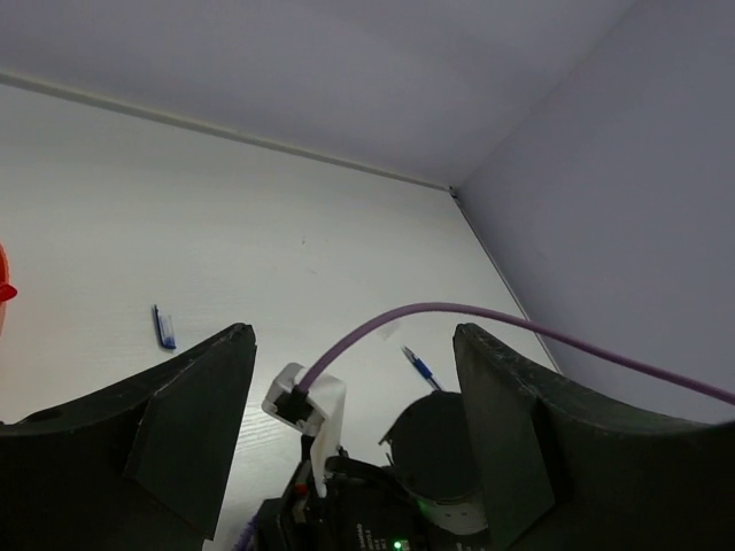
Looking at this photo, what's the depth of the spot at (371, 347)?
57.2 cm
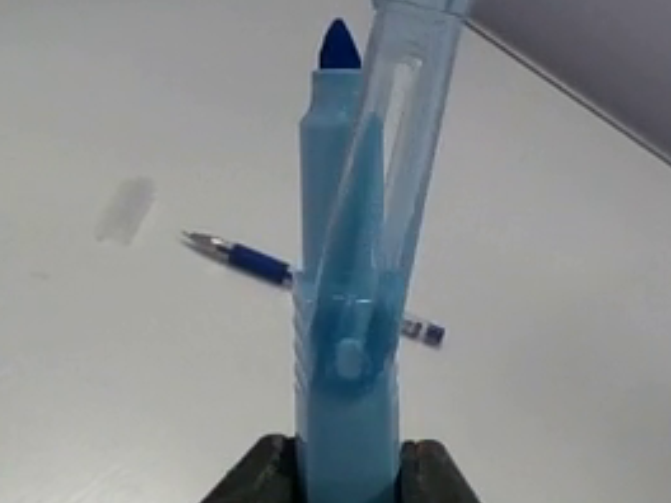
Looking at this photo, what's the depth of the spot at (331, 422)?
12.2 cm
